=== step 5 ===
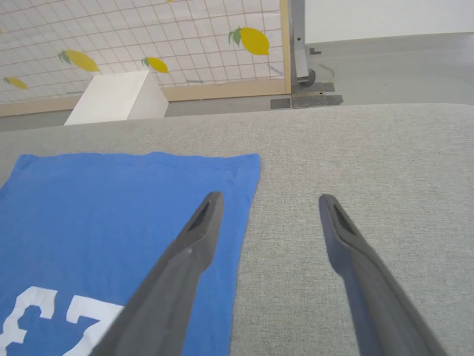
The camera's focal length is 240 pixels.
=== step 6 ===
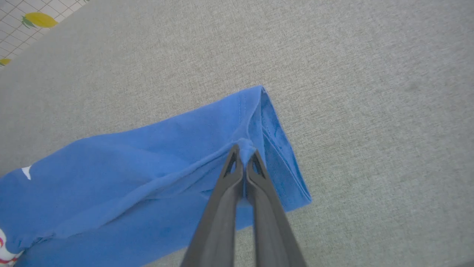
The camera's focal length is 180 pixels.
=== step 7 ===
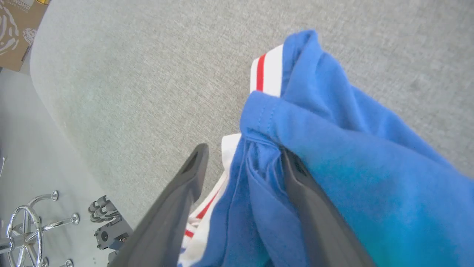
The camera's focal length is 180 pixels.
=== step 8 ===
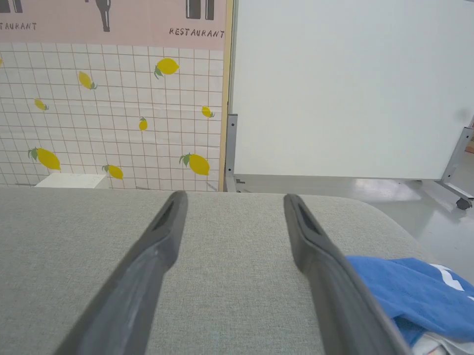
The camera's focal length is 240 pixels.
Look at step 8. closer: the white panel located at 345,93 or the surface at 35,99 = the surface at 35,99
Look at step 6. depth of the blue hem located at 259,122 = 12.6 centimetres
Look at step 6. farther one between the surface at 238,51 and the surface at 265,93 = the surface at 238,51
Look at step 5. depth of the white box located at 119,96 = 82.4 centimetres
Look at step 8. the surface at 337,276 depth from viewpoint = 7.0 centimetres
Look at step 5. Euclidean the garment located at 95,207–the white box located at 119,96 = 63.5 centimetres
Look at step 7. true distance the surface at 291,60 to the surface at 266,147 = 4.9 centimetres
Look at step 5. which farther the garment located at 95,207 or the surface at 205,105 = the surface at 205,105
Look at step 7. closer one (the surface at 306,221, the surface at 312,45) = the surface at 306,221
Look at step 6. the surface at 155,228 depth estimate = 14.7 centimetres
